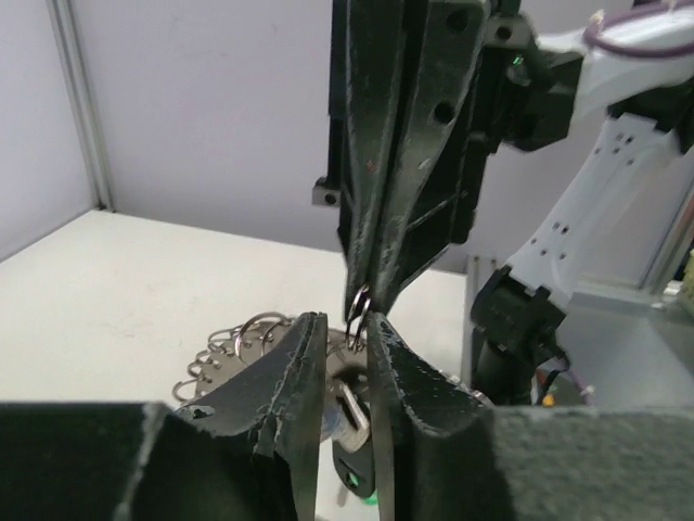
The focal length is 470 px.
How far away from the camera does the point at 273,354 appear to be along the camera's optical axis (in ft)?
0.346

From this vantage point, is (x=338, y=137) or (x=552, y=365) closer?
(x=338, y=137)

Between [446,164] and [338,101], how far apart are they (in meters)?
0.058

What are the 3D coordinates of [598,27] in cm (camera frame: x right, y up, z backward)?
(18.9, 17.5, -35.1)

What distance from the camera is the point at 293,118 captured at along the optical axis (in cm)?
79.4

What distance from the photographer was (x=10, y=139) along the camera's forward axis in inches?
28.17

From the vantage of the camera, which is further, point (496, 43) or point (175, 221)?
point (175, 221)

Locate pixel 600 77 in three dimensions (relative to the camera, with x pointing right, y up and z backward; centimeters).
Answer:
(18.8, 13.6, -34.6)

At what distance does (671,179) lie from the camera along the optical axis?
694 mm

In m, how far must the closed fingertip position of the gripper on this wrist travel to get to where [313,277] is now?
0.593

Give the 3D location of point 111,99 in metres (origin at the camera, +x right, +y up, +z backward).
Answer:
(-0.430, 0.293, -0.857)

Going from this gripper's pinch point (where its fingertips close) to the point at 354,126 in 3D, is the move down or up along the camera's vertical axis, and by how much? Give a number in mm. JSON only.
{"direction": "up", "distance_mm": 72}

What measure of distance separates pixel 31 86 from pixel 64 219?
0.746 ft

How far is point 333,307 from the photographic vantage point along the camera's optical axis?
674 millimetres

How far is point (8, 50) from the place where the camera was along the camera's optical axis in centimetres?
68.7

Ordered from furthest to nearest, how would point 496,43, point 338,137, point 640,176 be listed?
point 640,176 > point 338,137 > point 496,43

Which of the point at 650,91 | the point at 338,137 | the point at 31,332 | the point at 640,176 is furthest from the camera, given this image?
the point at 31,332

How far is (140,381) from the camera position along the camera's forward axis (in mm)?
530

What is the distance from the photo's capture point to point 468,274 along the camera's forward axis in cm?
78.3

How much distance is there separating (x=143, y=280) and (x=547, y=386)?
1.870ft

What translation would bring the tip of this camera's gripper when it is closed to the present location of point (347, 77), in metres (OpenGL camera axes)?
(0.001, 0.093, -0.039)

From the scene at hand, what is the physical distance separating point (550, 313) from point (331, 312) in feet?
0.974

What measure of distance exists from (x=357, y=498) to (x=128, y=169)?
2.522 ft

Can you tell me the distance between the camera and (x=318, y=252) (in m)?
0.805

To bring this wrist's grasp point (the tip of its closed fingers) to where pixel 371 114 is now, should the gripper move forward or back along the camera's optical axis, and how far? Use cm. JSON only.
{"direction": "forward", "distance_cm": 3.4}

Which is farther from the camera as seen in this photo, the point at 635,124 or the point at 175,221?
the point at 175,221

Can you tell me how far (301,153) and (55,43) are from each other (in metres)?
0.435
